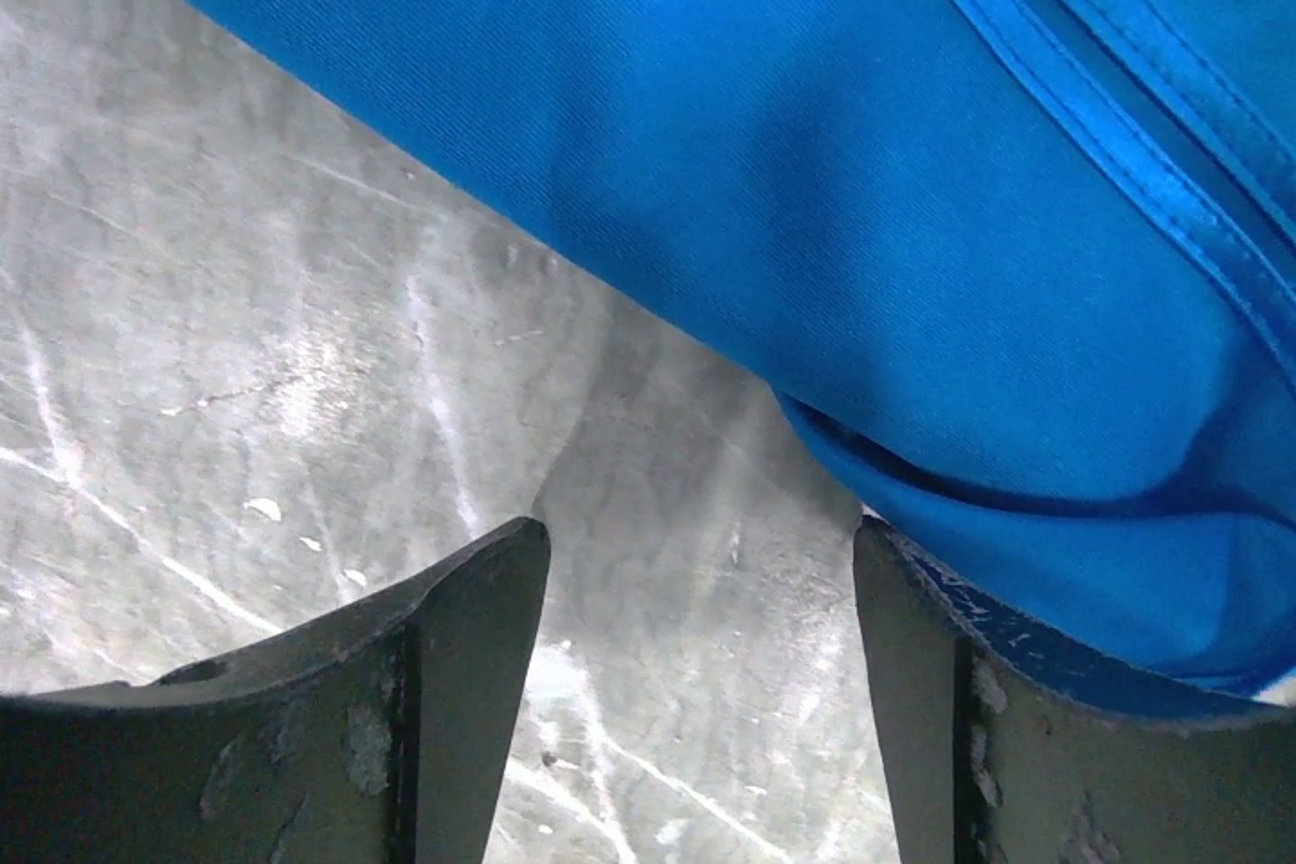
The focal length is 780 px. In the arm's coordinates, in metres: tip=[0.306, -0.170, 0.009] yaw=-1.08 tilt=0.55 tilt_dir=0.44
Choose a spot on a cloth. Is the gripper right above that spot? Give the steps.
Cloth: pixel (1062, 229)
Going straight down, the gripper lands at: (693, 519)
Offset right in the picture: about 0.062 m
Offset up in the picture: about 0.056 m
Picture right, in the arm's axes = (cos(yaw), sin(yaw)) = (cos(-1.08), sin(-1.08)) = (0.471, -0.882)
Picture up, in the arm's axes = (-sin(yaw), cos(yaw)) = (0.882, 0.471)
Move = offset right * picture right + offset up * picture up = 0.062 * (0.471, -0.882) + 0.056 * (0.882, 0.471) = (0.079, -0.028) m
New position = tip + move = (0.306, -0.170) + (0.079, -0.028) = (0.385, -0.198) m
Distance to move = sqrt(0.079^2 + (-0.028)^2) = 0.084 m
Lined up (within 0.02 m)? 0.084 >= 0.02, so no
